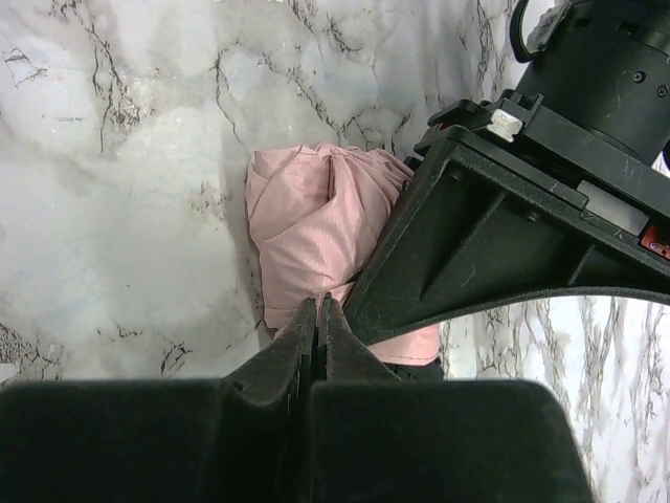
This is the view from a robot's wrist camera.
Measured from the camera, the farther of the spot at pixel [65, 20] and the spot at pixel [257, 255] is the spot at pixel [257, 255].
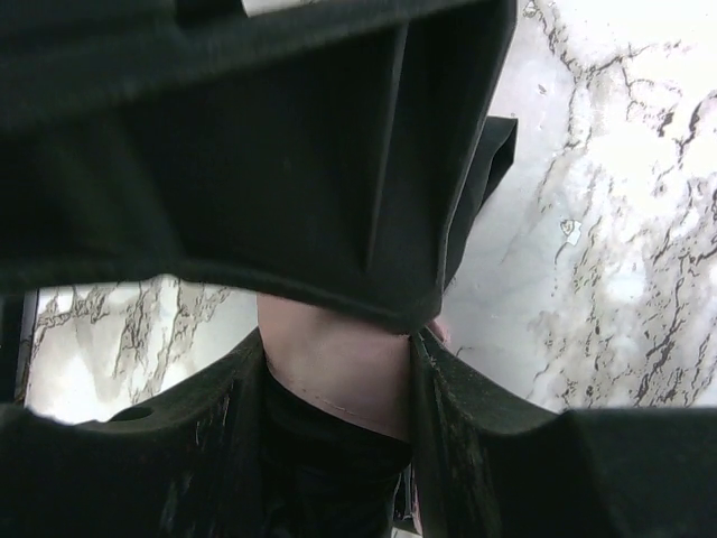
Measured from the camera, the farther of the spot at pixel [392, 424] and the spot at pixel [355, 94] is the spot at pixel [392, 424].
